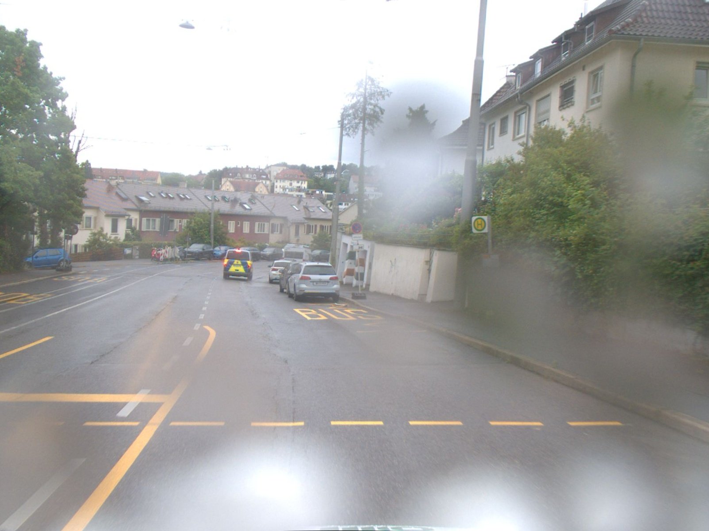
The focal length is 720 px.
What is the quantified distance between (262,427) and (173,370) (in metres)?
3.85

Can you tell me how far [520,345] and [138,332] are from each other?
8106 millimetres

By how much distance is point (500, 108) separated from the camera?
40433 millimetres

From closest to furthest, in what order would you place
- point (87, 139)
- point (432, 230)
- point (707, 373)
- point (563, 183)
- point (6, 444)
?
1. point (6, 444)
2. point (707, 373)
3. point (563, 183)
4. point (432, 230)
5. point (87, 139)

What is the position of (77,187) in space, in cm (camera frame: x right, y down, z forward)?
(-1484, -399, 3800)

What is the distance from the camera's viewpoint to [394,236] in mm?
34640

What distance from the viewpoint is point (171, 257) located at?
219ft

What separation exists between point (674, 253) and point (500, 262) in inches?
279

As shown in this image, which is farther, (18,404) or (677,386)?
(677,386)

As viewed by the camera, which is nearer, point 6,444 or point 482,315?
point 6,444

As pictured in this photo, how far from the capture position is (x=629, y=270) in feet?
41.1

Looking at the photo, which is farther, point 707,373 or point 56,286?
point 56,286

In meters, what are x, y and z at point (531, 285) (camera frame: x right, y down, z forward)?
(4.13, 0.44, 16.74)

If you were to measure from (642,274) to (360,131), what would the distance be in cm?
3461

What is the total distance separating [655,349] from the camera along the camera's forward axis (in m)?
11.8

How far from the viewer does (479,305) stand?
814 inches

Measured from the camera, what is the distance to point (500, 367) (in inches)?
439

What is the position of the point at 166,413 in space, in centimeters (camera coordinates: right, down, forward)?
(-198, 149, 749)

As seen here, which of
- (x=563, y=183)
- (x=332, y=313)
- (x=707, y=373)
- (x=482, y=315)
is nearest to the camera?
(x=707, y=373)

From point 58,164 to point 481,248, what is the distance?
24252mm

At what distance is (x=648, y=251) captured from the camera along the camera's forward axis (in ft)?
40.6

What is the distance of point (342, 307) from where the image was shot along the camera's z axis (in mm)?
24113

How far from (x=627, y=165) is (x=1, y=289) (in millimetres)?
22143
